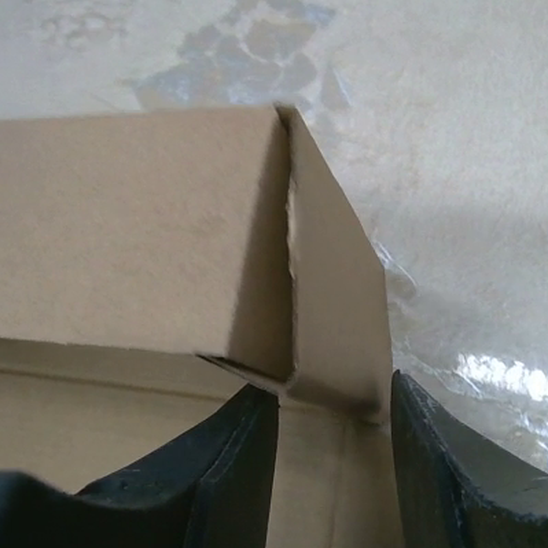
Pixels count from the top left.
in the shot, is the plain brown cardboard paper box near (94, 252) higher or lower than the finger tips The plain brown cardboard paper box near (94, 252) is higher in the shot.
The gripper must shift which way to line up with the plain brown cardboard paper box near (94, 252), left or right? Relative to the end effector, the plain brown cardboard paper box near (94, 252) falls on the left.
